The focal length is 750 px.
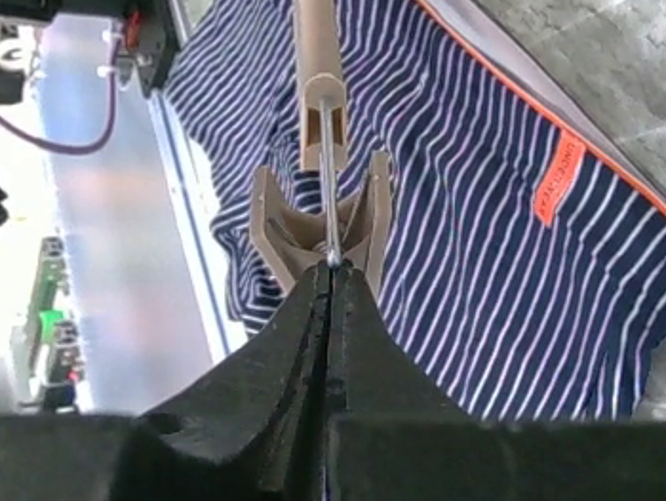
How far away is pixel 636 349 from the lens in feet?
0.67

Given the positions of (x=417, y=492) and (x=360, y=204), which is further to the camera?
(x=360, y=204)

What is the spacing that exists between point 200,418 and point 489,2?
21.4 centimetres

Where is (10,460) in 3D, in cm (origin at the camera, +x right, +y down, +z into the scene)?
(-1.4, 0.9, 3.4)

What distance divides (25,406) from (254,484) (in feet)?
3.77

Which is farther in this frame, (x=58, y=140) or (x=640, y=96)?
(x=58, y=140)

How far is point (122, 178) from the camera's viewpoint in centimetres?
68.8

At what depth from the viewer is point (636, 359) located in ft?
0.67

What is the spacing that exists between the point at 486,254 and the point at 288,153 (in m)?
0.15

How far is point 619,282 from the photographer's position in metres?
0.20

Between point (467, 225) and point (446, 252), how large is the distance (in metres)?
0.02

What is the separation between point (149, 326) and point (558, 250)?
47.2 cm

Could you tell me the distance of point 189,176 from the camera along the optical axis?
1.744 ft

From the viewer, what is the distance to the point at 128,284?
0.70 m

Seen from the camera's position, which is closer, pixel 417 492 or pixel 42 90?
pixel 417 492

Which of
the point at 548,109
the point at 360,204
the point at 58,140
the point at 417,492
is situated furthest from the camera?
the point at 58,140

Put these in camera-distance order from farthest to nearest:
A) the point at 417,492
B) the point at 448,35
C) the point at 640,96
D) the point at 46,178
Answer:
the point at 46,178 → the point at 448,35 → the point at 640,96 → the point at 417,492

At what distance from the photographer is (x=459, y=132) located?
0.27 meters

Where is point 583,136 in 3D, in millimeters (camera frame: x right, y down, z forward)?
(74, -34, 216)

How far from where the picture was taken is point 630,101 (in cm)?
20.7

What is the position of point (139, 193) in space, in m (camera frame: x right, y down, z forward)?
(-0.165, -0.050, 0.645)

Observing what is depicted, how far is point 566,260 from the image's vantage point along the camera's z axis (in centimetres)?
22.7

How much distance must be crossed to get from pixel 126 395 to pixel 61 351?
23.1 cm
